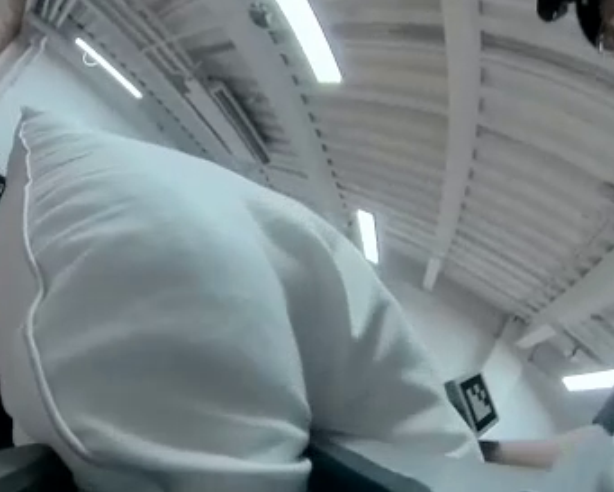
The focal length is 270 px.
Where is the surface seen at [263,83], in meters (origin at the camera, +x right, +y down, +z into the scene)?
(-0.322, -1.594, 2.574)

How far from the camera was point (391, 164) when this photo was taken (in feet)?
10.575

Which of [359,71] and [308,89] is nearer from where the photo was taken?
[359,71]

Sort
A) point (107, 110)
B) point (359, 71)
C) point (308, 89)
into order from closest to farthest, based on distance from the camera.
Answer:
point (359, 71)
point (308, 89)
point (107, 110)

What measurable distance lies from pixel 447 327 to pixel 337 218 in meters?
2.434

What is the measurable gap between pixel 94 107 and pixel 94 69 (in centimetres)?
60.7

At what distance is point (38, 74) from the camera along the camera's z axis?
2444 mm

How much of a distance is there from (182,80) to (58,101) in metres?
2.068

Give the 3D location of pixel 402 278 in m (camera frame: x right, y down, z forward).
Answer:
(1.617, 0.507, 4.813)

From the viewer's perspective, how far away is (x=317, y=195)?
4.119 m

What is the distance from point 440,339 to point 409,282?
1.035 m

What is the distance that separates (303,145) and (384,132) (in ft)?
3.194

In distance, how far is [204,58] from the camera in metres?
2.920

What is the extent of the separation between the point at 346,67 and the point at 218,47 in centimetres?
143.5

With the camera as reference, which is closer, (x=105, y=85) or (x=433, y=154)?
(x=433, y=154)

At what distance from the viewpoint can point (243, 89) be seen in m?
3.225

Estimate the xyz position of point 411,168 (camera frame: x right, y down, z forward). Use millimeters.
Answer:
(1133, -826, 3085)

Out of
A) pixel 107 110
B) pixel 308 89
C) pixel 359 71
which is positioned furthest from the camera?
pixel 107 110

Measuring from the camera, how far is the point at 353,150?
336.9 centimetres

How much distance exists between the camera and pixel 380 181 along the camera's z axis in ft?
11.749

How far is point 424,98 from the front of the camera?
2.252 m

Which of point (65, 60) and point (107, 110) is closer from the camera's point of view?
point (65, 60)

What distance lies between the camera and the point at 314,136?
342.7 centimetres
